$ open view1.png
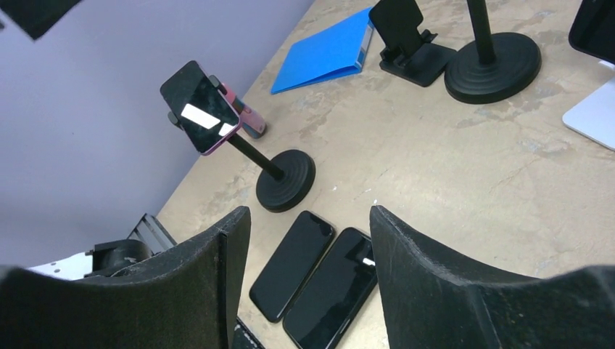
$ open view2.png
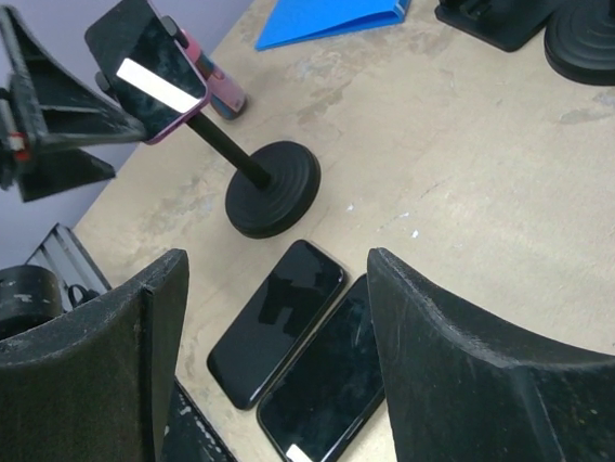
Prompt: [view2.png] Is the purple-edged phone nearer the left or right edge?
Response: left

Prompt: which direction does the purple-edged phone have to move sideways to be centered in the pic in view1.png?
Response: right

